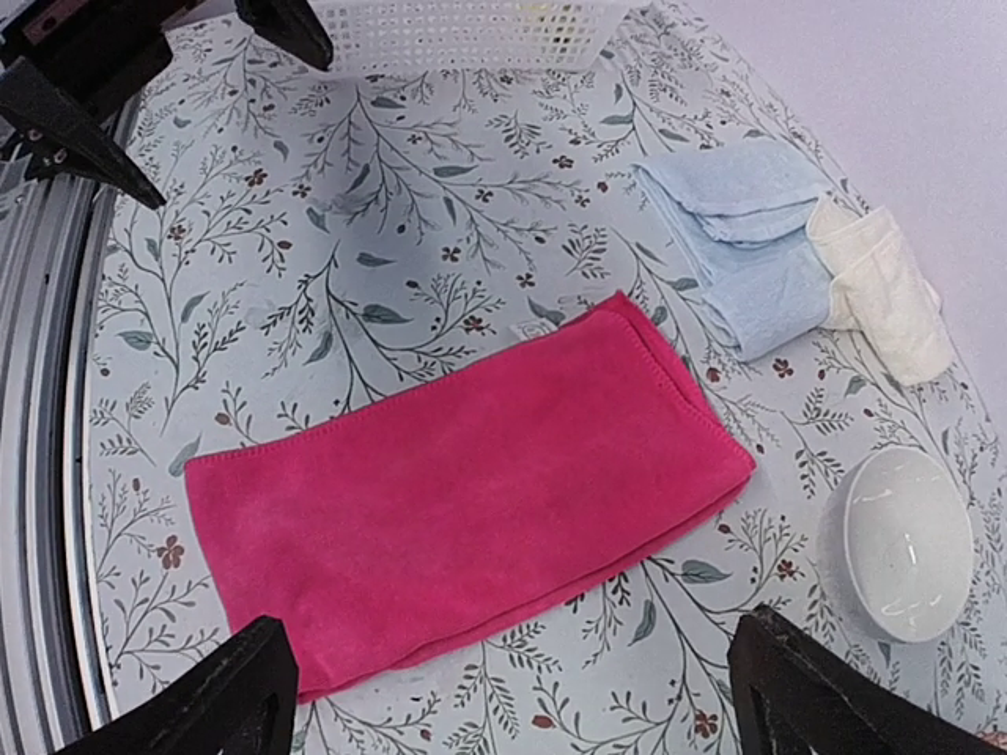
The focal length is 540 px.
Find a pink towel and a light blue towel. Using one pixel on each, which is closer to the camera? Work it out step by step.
Pink towel: at (438, 515), depth ≈ 27.8 cm
Light blue towel: at (749, 192), depth ≈ 39.5 cm
Depths: 27.8 < 39.5
Answer: pink towel
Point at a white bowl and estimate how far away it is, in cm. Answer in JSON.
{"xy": [897, 527], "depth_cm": 27.0}
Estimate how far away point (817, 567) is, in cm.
28.7
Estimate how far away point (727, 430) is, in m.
0.323
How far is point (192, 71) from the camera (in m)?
0.444
